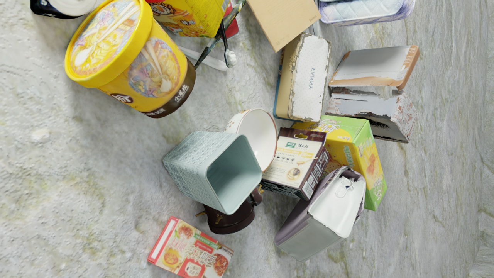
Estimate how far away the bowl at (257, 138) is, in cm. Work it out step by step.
Endpoints: (234, 115), (274, 157)
Physical span ≈ 10.0 cm
Apparent span = √((274 - 234)² + (157 - 115)²) = 58 px
Focal length ≈ 350 px
Depth = focal length × physical span / apparent span = 350 × 10.0 / 58 = 60.3 cm
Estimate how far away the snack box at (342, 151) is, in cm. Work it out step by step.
Endpoints: (309, 121), (375, 211)
Physical span ≈ 24.1 cm
Apparent span = √((375 - 309)² + (211 - 121)²) = 112 px
Depth = focal length × physical span / apparent span = 350 × 24.1 / 112 = 75.3 cm
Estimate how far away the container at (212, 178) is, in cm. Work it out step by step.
Endpoints: (186, 137), (247, 197)
Physical span ≈ 12.9 cm
Apparent span = √((247 - 186)² + (197 - 137)²) = 86 px
Depth = focal length × physical span / apparent span = 350 × 12.9 / 86 = 52.5 cm
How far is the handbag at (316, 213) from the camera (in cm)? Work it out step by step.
Endpoints: (354, 170), (295, 259)
Physical span ≈ 21.3 cm
Apparent span = √((354 - 295)² + (259 - 170)²) = 107 px
Depth = focal length × physical span / apparent span = 350 × 21.3 / 107 = 69.7 cm
